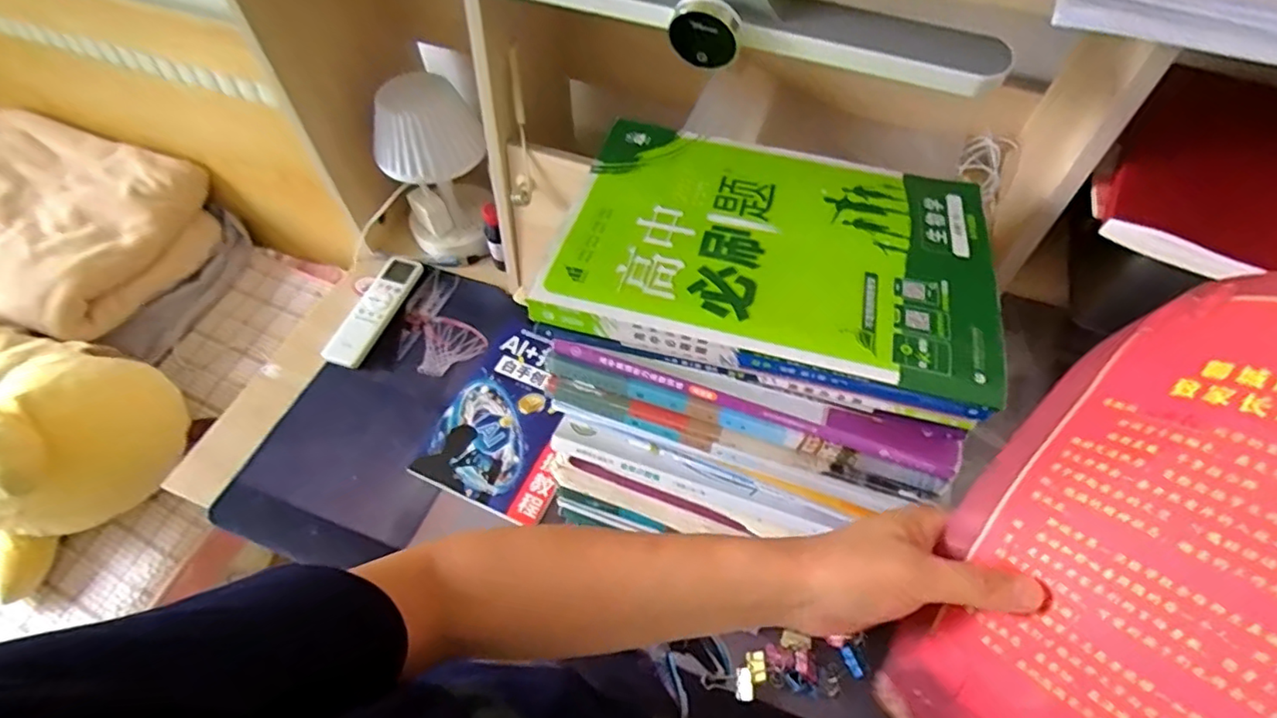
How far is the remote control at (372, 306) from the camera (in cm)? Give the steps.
Opposite edges: (409, 259), (335, 364)
Physical size parallel to the image plane ≈ 16.4 cm
Apparent size = √((409 − 335)² + (364 − 259)²) = 128 px
Focal length ≈ 590 px
Depth = focal length × physical size / apparent size = 590 × 16.4 / 128 = 75.6 cm
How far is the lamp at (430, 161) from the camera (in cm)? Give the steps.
Opposite edges: (429, 71), (437, 263)
Physical size parallel to the image plane ≈ 24.2 cm
Apparent size = √((437 − 429)² + (263 − 71)²) = 192 px
Depth = focal length × physical size / apparent size = 590 × 24.2 / 192 = 74.4 cm
